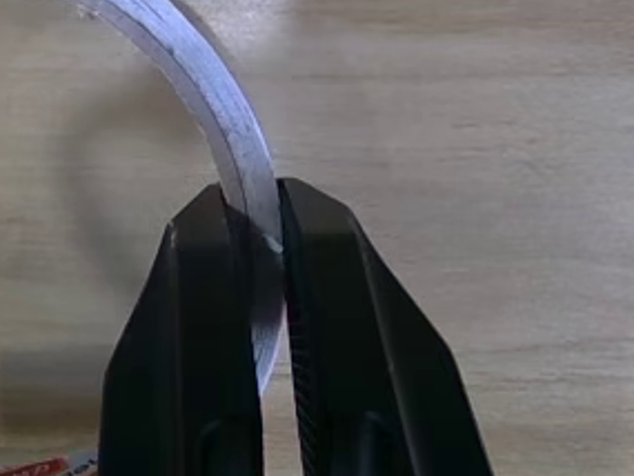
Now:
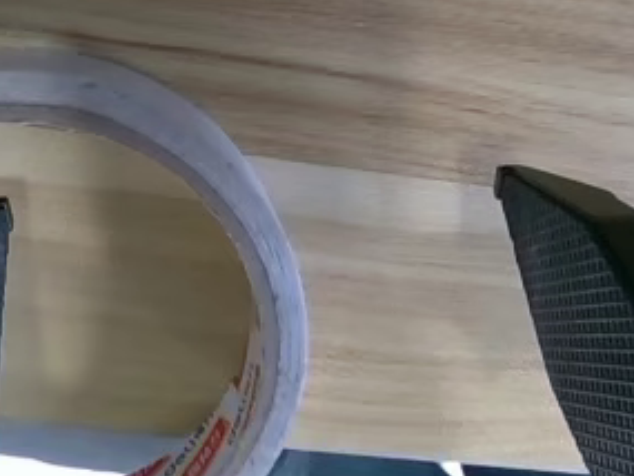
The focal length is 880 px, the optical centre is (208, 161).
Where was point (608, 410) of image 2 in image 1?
on the gripper
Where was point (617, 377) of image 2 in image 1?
on the gripper
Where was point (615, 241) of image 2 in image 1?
on the gripper
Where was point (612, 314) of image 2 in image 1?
on the gripper
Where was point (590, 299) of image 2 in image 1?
on the gripper
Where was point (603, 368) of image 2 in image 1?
on the gripper
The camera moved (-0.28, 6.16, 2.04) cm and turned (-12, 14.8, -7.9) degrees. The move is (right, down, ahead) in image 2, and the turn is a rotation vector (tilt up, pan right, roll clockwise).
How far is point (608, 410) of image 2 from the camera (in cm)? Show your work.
Match in image 1: it moves with the camera, so can't triangulate
Depth by eye ≈ 9.6 cm
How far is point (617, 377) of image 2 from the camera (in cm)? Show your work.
Match in image 1: it moves with the camera, so can't triangulate
Depth by eye ≈ 9.4 cm
